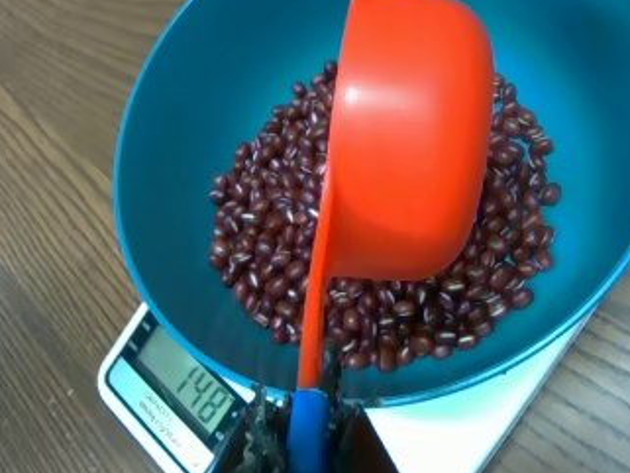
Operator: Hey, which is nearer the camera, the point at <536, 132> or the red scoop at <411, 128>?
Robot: red scoop at <411, 128>
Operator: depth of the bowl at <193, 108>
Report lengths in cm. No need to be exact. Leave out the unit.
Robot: 24
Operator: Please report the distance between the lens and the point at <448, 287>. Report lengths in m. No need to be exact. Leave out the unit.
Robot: 0.20
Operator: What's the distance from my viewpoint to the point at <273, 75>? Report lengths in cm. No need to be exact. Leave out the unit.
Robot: 26
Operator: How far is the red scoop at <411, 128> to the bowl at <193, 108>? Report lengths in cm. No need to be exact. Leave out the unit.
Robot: 13
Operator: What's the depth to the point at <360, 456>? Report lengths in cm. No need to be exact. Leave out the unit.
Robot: 7
